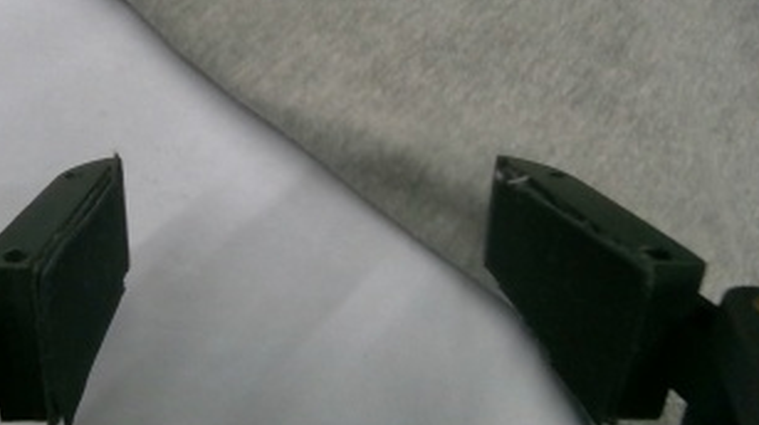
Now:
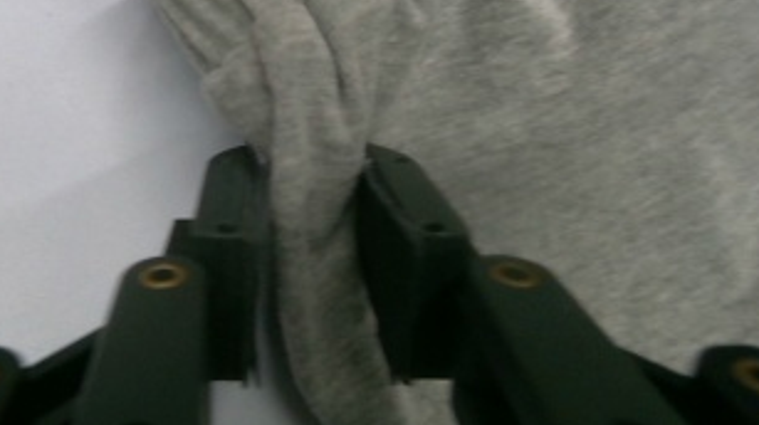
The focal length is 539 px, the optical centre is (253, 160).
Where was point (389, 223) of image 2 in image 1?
on the gripper
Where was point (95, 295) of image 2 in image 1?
out of view
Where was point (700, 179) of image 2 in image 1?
out of view
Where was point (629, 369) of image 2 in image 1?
on the gripper
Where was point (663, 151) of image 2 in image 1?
out of view
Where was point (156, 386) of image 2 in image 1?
on the gripper
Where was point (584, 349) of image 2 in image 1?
on the gripper
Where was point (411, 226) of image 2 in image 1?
on the gripper
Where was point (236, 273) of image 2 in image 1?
on the gripper
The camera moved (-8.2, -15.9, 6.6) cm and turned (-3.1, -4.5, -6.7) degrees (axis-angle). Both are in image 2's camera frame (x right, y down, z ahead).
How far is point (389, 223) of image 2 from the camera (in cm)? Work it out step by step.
Match in image 1: it moves with the camera, so can't triangulate
Estimated depth ≈ 7.5 cm
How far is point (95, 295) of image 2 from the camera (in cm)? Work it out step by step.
Match in image 1: out of view, so can't triangulate
Estimated depth ≈ 10.6 cm
